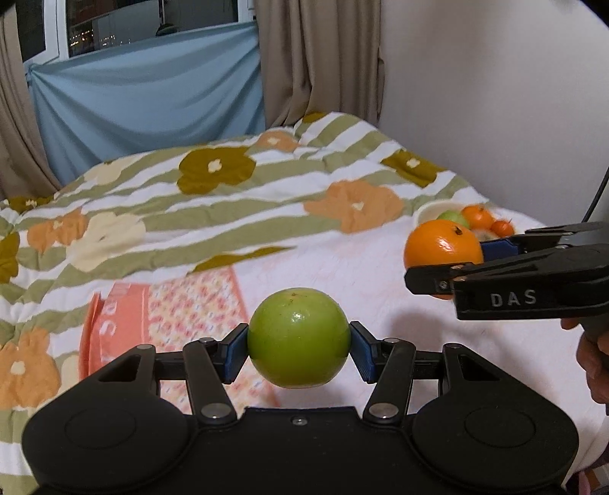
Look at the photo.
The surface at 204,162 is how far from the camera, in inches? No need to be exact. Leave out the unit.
34

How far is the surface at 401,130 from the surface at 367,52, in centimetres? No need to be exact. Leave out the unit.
46

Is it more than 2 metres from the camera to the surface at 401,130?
no

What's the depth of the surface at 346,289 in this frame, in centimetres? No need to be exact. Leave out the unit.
31

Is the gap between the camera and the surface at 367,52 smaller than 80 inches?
yes

